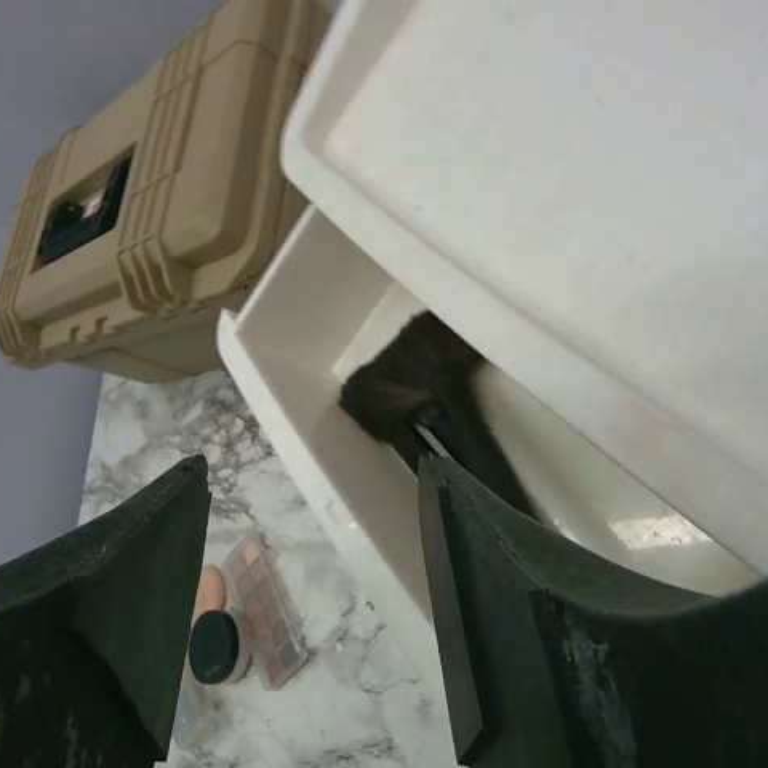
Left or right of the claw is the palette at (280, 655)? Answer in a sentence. To center on the palette at (280, 655), the arm must translate left.
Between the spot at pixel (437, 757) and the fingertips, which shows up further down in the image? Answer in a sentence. In the image, the spot at pixel (437, 757) appears further down.
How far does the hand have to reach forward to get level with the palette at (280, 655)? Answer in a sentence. Moving straight along its axis, the tool tip reaches the level of the palette at (280, 655) after 9 cm.
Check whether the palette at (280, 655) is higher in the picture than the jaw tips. No.
